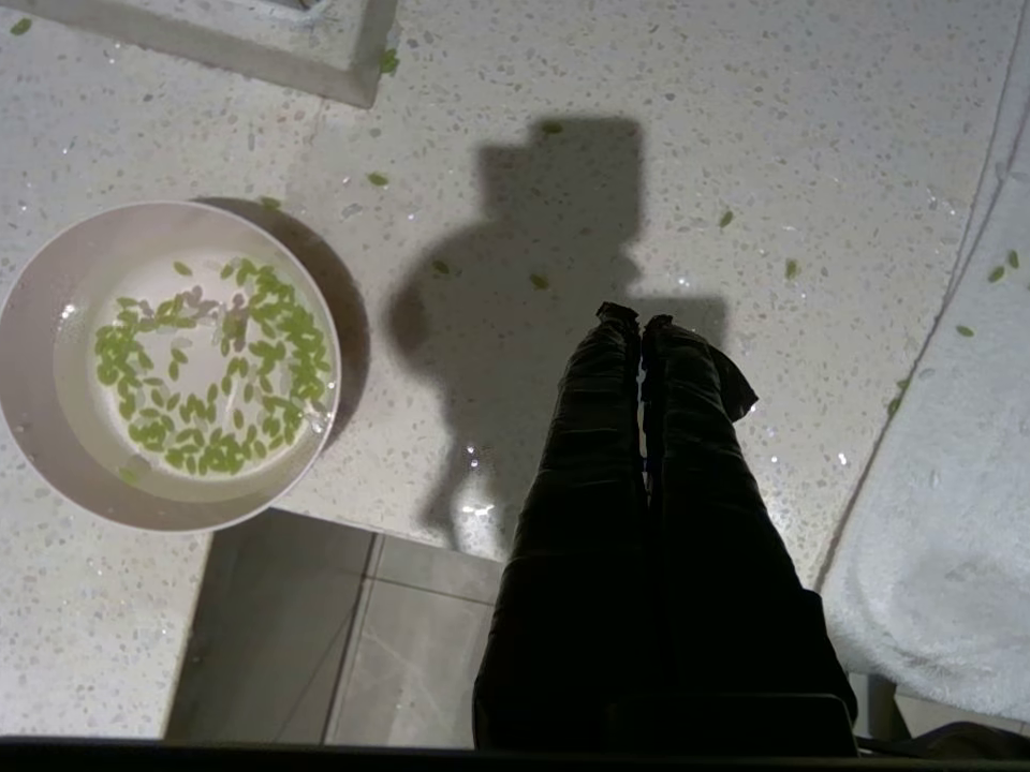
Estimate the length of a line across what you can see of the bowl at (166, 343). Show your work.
Actual span ~ 12.8 cm
Edges: (166, 202), (166, 531)
Span in pixels = 531 - 202 = 329 px
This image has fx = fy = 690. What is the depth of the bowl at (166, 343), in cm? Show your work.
Depth = focal length * actual span / span in pixels = 690 * 12.8 / 329 = 26.8 cm
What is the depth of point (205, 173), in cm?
30.5
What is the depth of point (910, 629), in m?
0.335
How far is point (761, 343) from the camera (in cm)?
33.2
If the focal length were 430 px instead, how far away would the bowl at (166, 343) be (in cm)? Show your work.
Depth = focal length * actual span / span in pixels = 430 * 12.8 / 329 = 16.7 cm
